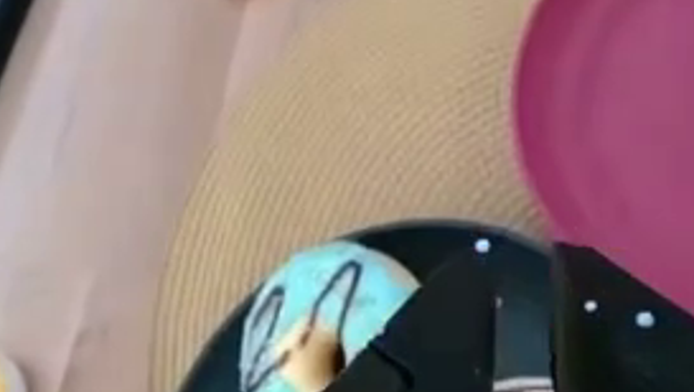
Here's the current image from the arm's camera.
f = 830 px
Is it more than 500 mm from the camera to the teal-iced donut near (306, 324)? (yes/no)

no

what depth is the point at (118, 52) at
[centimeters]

46.1

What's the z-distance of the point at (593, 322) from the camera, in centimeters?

8.1

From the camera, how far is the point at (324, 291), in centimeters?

28.7

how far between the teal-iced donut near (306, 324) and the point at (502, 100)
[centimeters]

12.6

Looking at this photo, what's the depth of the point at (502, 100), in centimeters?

34.2

